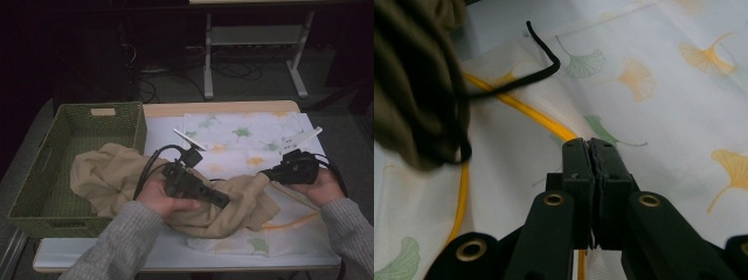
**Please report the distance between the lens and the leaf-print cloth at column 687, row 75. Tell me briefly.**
The camera is 244 millimeters from the leaf-print cloth at column 687, row 75.

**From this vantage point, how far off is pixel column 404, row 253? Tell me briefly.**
It's roughly 189 millimeters from the lens.

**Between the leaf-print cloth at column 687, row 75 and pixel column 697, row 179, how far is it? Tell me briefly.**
106 millimeters or so.

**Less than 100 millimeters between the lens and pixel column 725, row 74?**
No.

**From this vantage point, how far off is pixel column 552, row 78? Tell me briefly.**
Roughly 258 millimeters from the viewpoint.

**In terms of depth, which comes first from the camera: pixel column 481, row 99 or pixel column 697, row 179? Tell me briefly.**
It's pixel column 697, row 179.

